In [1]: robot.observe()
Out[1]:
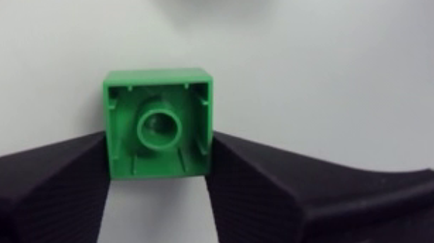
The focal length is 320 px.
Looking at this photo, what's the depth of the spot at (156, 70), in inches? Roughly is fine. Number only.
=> 4
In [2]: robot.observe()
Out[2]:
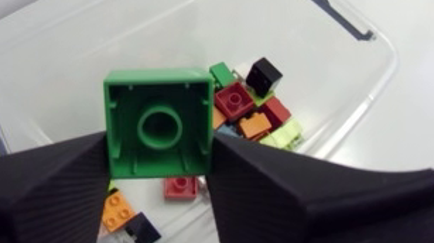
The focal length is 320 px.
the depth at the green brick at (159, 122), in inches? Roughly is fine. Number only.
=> 4
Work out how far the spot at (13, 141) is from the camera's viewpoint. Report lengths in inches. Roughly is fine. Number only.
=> 7
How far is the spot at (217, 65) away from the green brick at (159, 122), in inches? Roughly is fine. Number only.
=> 11
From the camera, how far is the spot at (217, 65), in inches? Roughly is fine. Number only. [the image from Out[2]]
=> 15
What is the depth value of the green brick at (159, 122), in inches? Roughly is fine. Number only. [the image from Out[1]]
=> 4
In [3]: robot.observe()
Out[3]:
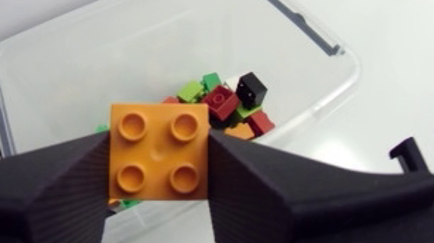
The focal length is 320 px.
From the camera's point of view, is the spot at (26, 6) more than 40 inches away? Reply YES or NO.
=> NO.
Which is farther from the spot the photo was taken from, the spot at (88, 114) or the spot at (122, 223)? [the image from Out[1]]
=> spot at (122, 223)
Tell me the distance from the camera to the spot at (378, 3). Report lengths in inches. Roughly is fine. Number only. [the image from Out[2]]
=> 21
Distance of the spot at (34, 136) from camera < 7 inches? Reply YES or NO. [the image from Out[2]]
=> NO.
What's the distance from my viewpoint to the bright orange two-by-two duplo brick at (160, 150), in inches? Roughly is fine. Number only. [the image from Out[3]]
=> 4
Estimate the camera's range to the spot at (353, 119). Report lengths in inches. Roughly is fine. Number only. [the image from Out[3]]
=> 17
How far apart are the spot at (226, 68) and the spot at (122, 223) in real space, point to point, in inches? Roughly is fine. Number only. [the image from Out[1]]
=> 3
